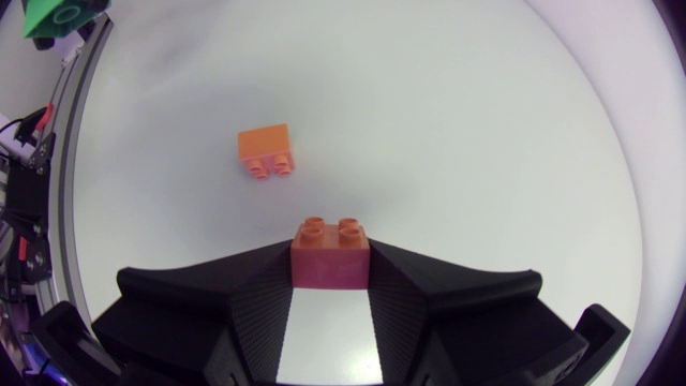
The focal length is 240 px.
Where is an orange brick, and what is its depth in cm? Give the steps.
Pixel: (265, 157)
Endpoints: (238, 158), (290, 148)
Size in the image = √((290 − 238)² + (158 − 148)²) = 53 px
True size ≈ 3.1 cm
Distance = focal length × true size / size in the image = 240 × 3.1 / 53 = 14.0 cm
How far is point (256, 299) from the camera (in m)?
0.054
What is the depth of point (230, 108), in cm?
17.9
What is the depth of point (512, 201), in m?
0.170
